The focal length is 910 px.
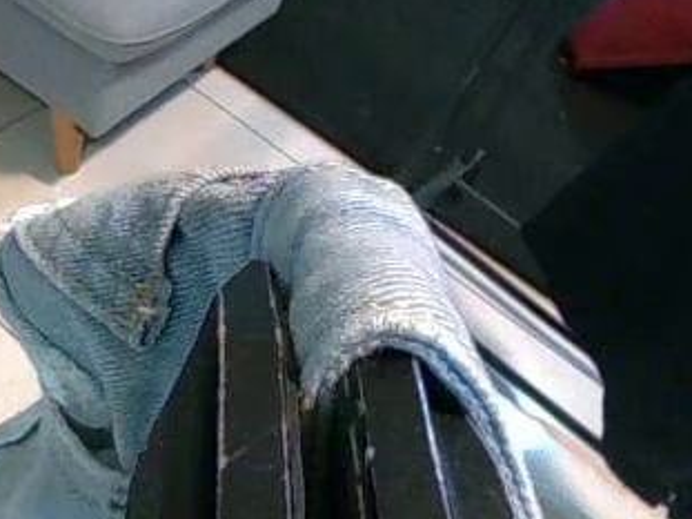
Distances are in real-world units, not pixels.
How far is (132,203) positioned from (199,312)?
2.1cm

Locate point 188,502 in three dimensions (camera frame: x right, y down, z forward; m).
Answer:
(-0.012, 0.019, 0.072)

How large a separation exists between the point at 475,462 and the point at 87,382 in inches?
2.83

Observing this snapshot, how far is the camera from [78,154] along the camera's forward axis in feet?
3.790

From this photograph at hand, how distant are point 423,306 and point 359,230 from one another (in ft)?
0.057

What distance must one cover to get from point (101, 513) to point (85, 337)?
0.029 metres

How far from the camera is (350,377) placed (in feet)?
0.263

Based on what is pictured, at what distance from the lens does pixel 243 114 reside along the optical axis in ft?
4.483

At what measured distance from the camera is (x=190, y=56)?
112.9cm

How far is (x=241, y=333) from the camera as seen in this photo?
0.085 meters

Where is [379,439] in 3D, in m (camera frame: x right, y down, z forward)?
(0.002, 0.014, 0.074)

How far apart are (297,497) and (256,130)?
130.8cm

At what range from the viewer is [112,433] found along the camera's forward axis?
132mm

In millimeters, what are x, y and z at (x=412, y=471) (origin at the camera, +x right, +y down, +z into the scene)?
(5, 16, 73)

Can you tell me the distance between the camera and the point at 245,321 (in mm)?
86

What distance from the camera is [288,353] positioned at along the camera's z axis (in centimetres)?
8.4

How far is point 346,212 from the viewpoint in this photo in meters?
0.106

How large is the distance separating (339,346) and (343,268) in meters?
0.013
